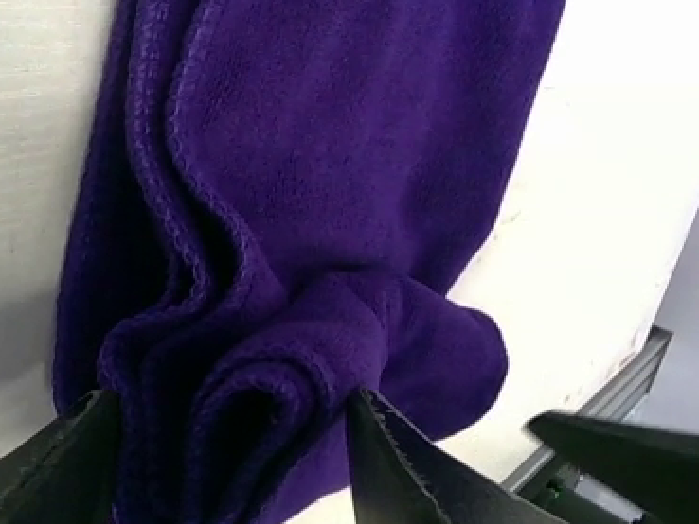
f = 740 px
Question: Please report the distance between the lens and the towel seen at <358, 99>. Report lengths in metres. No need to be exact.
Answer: About 0.19 m

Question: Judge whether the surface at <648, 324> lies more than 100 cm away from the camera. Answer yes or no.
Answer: No

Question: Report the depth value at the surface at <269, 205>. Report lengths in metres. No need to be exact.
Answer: About 0.17 m

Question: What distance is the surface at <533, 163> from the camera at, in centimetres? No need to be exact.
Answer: About 33 cm

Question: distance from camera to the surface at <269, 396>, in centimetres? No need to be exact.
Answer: About 15 cm

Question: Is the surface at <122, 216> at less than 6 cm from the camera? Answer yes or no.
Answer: No

